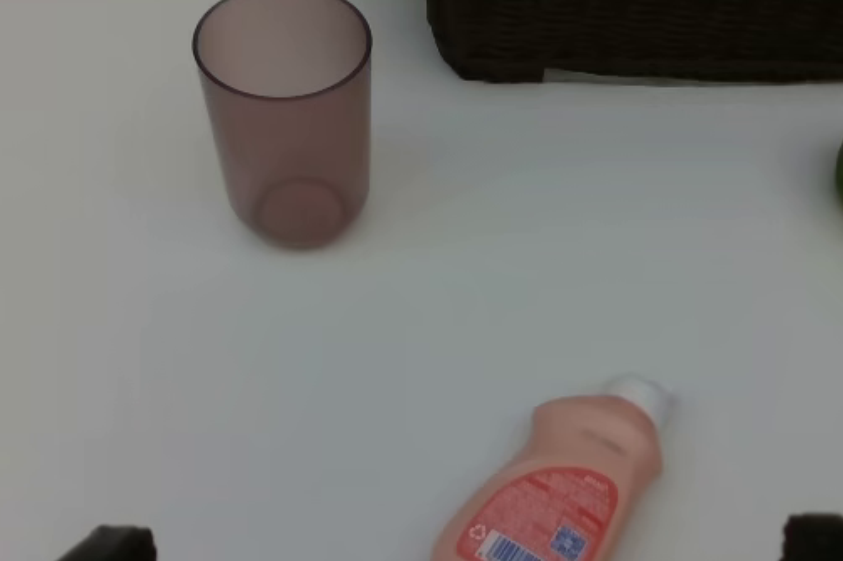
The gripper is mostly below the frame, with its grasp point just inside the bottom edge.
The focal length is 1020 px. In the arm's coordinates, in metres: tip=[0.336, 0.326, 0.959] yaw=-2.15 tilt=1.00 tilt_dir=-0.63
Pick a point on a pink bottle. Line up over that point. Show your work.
Pink bottle: at (551, 516)
Going straight down, the gripper lands: below the picture
Error right in the picture ≈ 0.055 m
Error up in the picture ≈ 0.097 m
Picture right, in the arm's axes = (cos(yaw), sin(yaw)) = (cos(-2.15), sin(-2.15)) = (-0.547, -0.837)
Picture up, in the arm's axes = (-sin(yaw), cos(yaw)) = (0.837, -0.547)
Move = error right * picture right + error up * picture up = 0.055 * (-0.547, -0.837) + 0.097 * (0.837, -0.547) = (0.051, -0.099) m
Target = tip + move = (0.336, 0.326) + (0.051, -0.099) = (0.387, 0.227) m
Distance to move = sqrt(0.051^2 + (-0.099)^2) = 0.111 m
Already lined up (within 0.02 m)? 0.111 >= 0.02, so no
